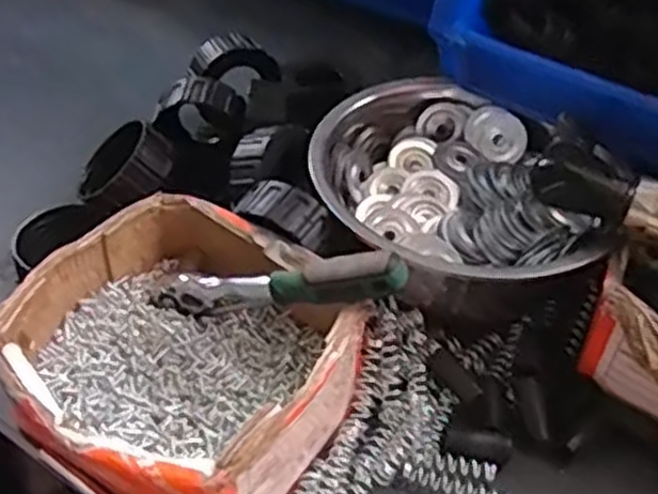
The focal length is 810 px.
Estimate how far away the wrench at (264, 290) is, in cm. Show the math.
Opposite edges: (152, 301), (409, 272)
Actual span across the view ≈ 13.4 cm
Apparent span = √((409 − 152)² + (301 − 272)²) = 259 px
Depth = focal length × actual span / apparent span = 810 × 13.4 / 259 = 41.9 cm
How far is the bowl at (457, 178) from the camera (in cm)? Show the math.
Opposite edges: (313, 131), (607, 248)
Actual span across the view ≈ 19.6 cm
Apparent span = √((607 − 313)² + (248 − 131)²) = 316 px
Depth = focal length × actual span / apparent span = 810 × 19.6 / 316 = 50.2 cm
